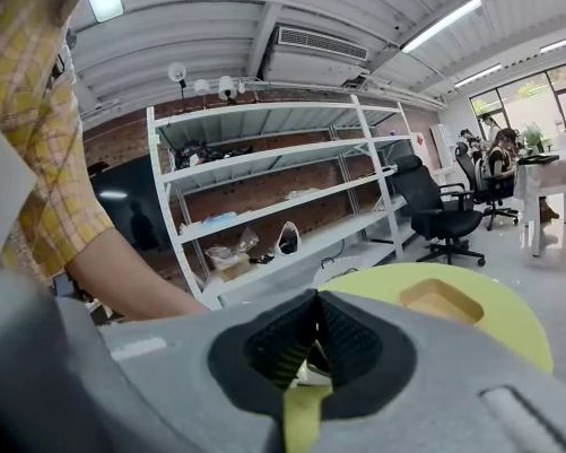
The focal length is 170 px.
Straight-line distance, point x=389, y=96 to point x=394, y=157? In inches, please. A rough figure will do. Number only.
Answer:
57
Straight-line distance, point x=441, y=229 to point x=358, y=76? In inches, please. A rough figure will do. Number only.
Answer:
103
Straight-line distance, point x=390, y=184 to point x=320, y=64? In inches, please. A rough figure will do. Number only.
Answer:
82
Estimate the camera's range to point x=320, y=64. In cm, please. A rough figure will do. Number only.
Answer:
156
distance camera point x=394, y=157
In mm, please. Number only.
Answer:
2298
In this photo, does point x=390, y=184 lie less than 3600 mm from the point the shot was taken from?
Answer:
Yes
